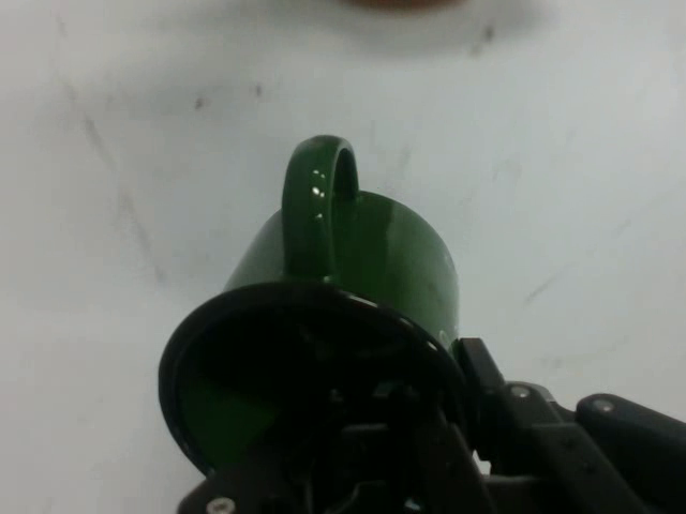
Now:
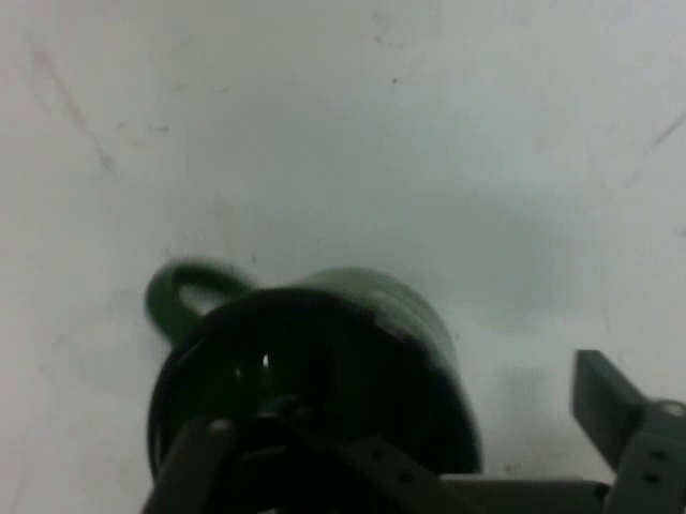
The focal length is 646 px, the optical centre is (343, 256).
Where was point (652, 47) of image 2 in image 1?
[533, 229]
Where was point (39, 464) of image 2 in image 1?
[56, 494]
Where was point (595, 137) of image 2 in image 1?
[496, 281]
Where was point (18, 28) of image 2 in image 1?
[115, 166]
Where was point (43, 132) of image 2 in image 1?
[118, 237]
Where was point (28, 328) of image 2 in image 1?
[73, 381]
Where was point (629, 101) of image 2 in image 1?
[518, 261]
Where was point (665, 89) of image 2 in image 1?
[540, 256]
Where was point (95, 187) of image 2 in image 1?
[149, 280]
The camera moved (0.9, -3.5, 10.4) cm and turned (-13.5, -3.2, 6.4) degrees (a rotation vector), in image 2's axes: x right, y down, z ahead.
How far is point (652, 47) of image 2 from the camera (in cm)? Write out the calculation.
Match in image 1: (533, 229)
Lens distortion: small
With the camera's turn undone = (533, 229) rotated by (13.5, 3.2, -6.4) degrees = (569, 45)
Shift in x = 569 - 652 = -83 px
Pixels from centre = 569 - 343 = 226 px
Depth = (focal length * move right - pixels from centre * move ahead) / shift = (646 * 0.9 - 226 * 10.4) / (-83) = (581.4 - 2350.4) / (-83) = -1769 / (-83) = 21.3 cm
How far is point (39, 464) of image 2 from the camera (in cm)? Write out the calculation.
Match in image 1: (56, 494)
Lens distortion: small
With the camera's turn undone = (56, 494) rotated by (13.5, 3.2, -6.4) degrees = (131, 355)
Shift in y = 355 - 464 = -109 px
Pixels from centre = 355 - 256 = 99 px
Depth = (focal length * move down - pixels from centre * move ahead) / shift = (646 * (-3.5) - 99 * 10.4) / (-109) = (-2261 - 1029.6) / (-109) = -3290.6 / (-109) = 30.2 cm
